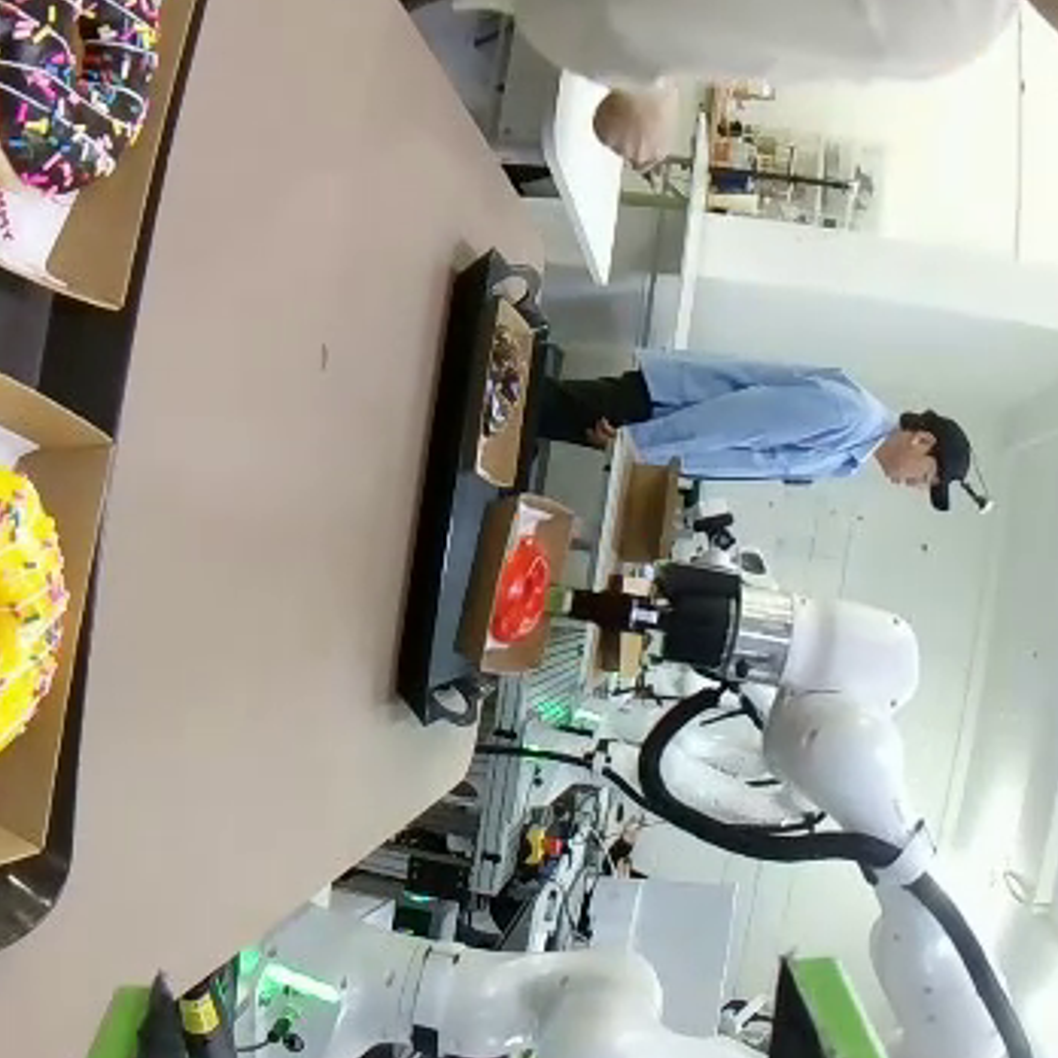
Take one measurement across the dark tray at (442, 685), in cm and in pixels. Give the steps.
Physical span ~ 39.6 cm
Edge pixels: (442, 718), (511, 264)
Span in the image = sqrt((511 - 442)**2 + (718 - 264)**2) = 459 px
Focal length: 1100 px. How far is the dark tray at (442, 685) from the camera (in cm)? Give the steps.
Distance from the camera = focal length * physical span / span in the image = 1100 * 39.6 / 459 = 94.9 cm
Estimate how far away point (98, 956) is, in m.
0.470
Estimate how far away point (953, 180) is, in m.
4.100
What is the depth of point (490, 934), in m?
2.733
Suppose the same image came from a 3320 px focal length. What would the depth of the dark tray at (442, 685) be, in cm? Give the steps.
Distance from the camera = focal length * physical span / span in the image = 3320 * 39.6 / 459 = 286.4 cm
